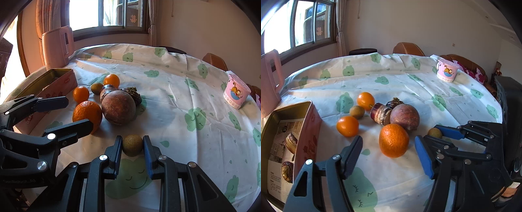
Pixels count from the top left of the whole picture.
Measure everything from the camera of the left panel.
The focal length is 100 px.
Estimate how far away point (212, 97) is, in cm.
21.4
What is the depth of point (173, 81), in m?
0.248
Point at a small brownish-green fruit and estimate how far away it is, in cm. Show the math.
Position in the image: (132, 145)
Endpoints: (132, 134), (132, 157)
Size in the image = 157 − 134 = 23 px
Real size ≈ 2.6 cm
Depth = focal length × real size ÷ size in the image = 100 × 2.6 ÷ 23 = 11.3 cm
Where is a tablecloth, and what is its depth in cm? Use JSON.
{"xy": [171, 91], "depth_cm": 21.4}
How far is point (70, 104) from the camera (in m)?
0.181
